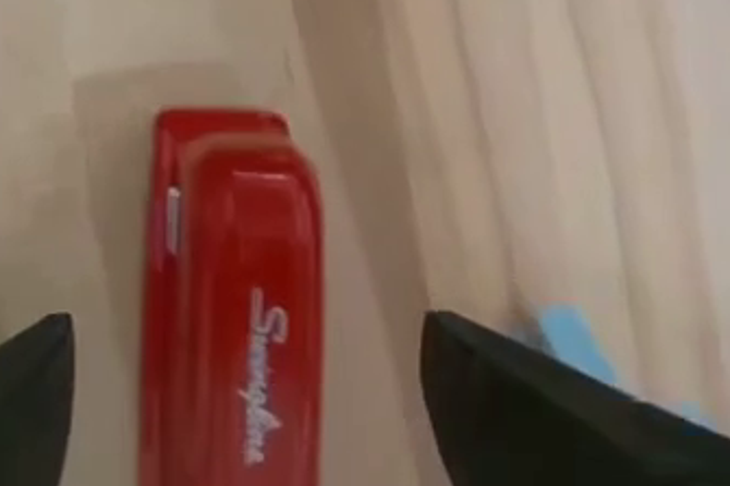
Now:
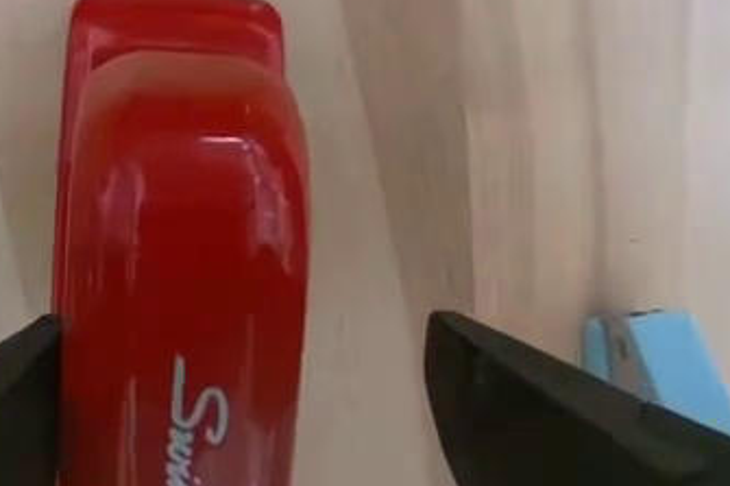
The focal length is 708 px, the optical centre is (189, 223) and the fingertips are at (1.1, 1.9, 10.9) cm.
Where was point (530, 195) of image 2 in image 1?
[457, 230]
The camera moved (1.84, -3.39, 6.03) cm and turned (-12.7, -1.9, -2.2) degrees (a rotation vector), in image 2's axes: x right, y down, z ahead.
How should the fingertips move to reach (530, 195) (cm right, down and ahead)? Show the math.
Match in image 1: (457, 230)
Lens distortion: small
Corrected for the turn = (457, 230) rotated by (12.7, 1.9, 2.2) degrees = (493, 81)
Disparity in y = 81 − 195 = -114 px
Pixels from centre = 81 − 223 = -142 px
Depth = (focal length × move down − pixels from centre × move ahead) / disparity = (708 × (-3.39) − (-142) × 6.03) / (-114) = (-2400.12 − (-856.26)) / (-114) = -1543.86 / (-114) = 13.5 cm
Right of the camera = (x − centre x) × depth / focal length = (530 − 189) × 13.5 / 708 = 6.5 cm
Down from the camera = (y − centre y) × depth / focal length = (195 − 223) × 13.5 / 708 = -0.5 cm
From the fingertips = (right, down, depth) − fingertips = (6.5, -0.5, 13.5) − (1.1, 1.9, 10.9) = (5.4, -2.4, 2.6) cm
If I closed now, would that point be between the fingertips? no
